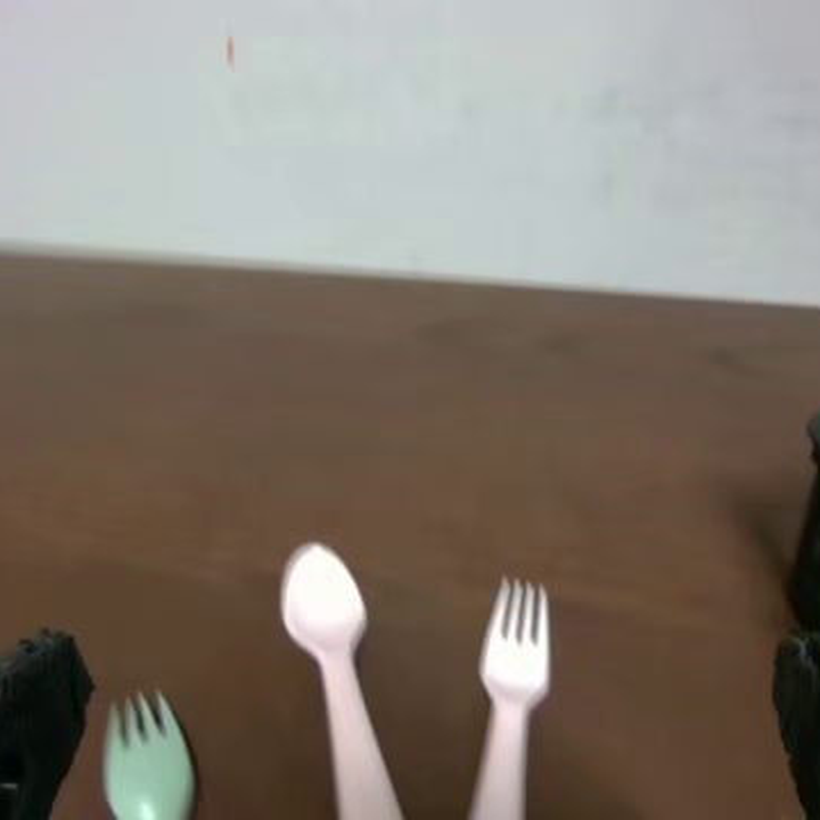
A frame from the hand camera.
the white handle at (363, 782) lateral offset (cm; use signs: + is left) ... 2
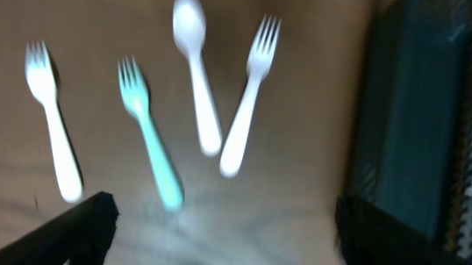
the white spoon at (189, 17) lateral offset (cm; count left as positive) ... 4
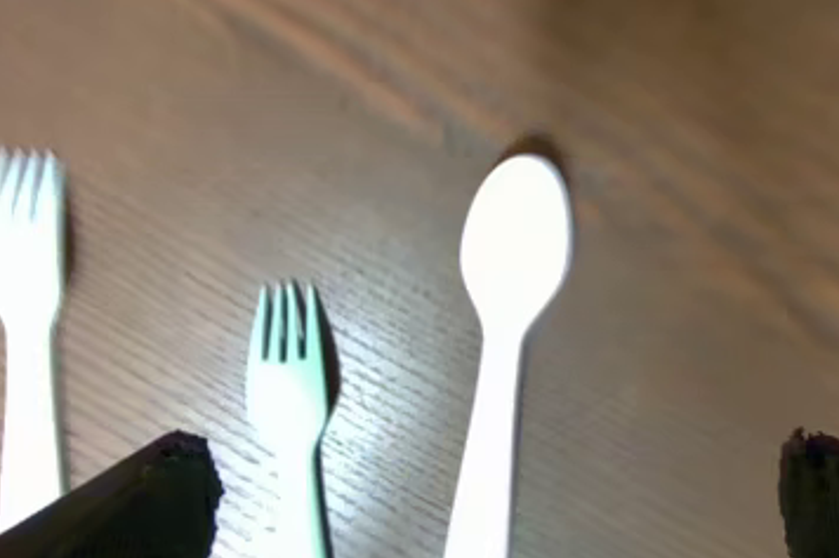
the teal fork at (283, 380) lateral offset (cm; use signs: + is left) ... 7
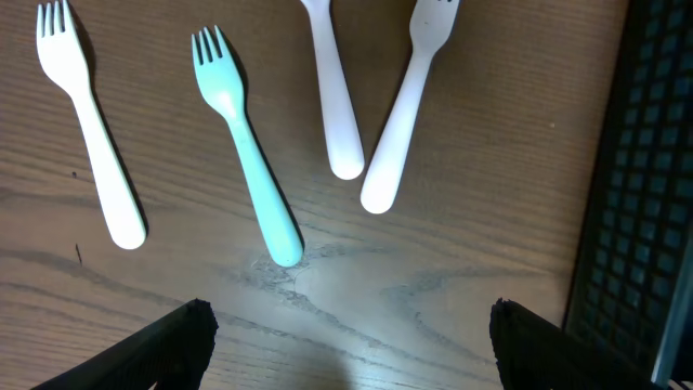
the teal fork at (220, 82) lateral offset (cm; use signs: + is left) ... 8
